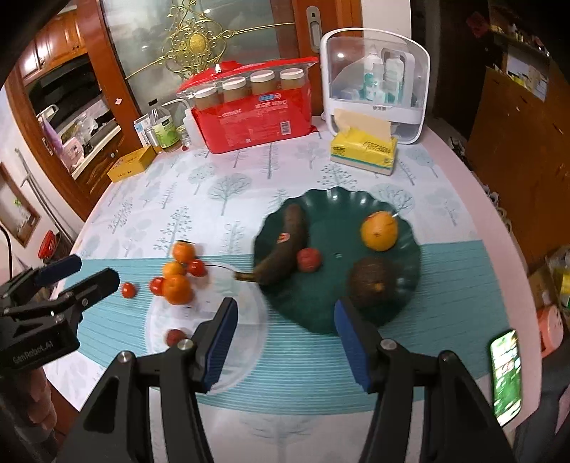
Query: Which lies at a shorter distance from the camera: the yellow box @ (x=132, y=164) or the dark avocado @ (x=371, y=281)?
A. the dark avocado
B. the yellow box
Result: A
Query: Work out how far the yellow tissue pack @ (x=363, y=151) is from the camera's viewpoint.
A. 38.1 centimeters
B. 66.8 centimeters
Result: A
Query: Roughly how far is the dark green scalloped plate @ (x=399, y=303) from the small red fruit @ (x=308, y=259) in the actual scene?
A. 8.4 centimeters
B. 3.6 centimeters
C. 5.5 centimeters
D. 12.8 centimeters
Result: D
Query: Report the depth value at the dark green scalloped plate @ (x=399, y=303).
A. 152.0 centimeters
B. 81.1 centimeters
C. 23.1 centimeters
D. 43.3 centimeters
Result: C
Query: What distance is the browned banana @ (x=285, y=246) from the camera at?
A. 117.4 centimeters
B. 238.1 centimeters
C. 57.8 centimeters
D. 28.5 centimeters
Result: D
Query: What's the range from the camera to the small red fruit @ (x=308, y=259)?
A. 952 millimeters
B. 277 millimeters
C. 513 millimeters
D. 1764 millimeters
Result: B
